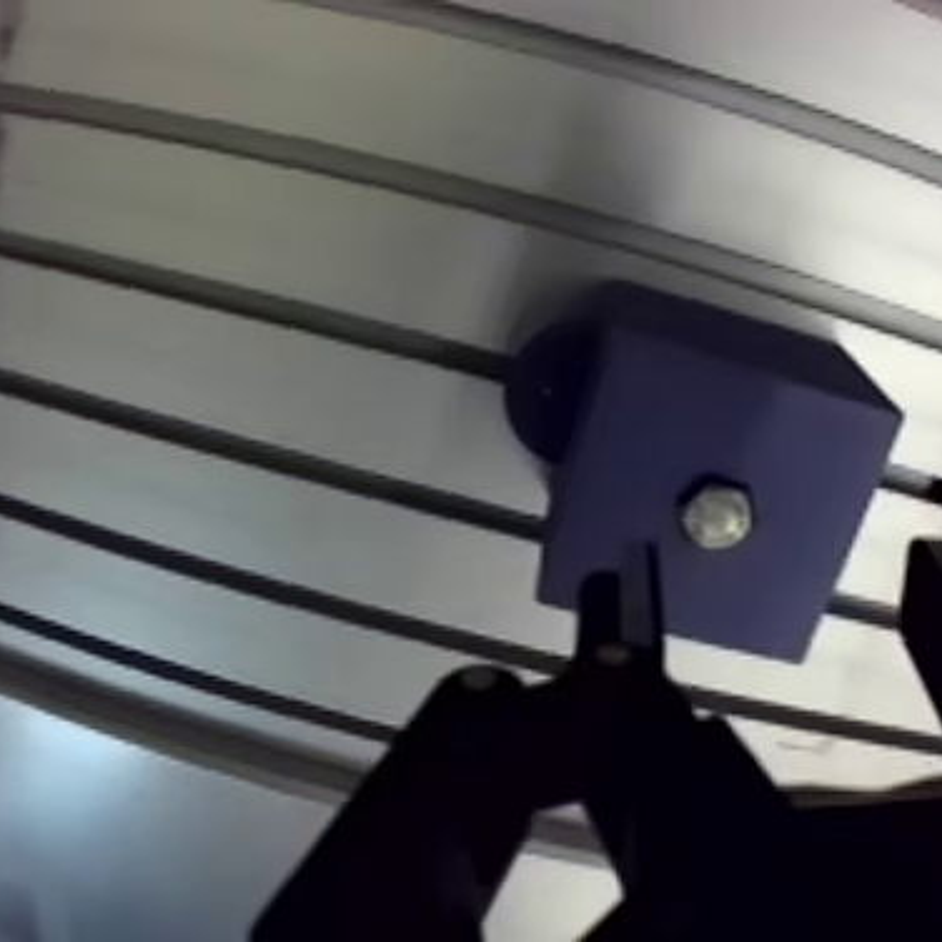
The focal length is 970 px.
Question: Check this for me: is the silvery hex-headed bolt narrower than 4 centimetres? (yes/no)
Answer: yes

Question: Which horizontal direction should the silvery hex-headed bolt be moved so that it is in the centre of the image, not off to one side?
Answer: left

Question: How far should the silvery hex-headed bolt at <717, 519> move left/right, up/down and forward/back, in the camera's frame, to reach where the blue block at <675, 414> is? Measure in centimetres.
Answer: 1.1 centimetres left; 2.5 centimetres up; 0.7 centimetres back

